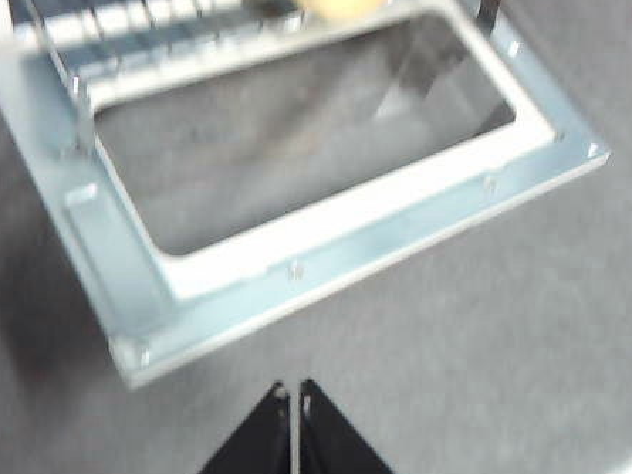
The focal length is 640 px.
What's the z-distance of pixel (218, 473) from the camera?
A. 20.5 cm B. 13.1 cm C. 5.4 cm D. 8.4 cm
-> D
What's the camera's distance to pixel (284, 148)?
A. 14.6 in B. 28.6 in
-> A
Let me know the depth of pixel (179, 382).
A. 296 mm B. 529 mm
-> A
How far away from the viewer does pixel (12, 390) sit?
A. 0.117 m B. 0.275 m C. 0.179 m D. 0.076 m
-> B
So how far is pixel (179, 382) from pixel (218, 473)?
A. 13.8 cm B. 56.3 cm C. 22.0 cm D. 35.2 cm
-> C
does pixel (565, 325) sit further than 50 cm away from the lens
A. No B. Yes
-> A
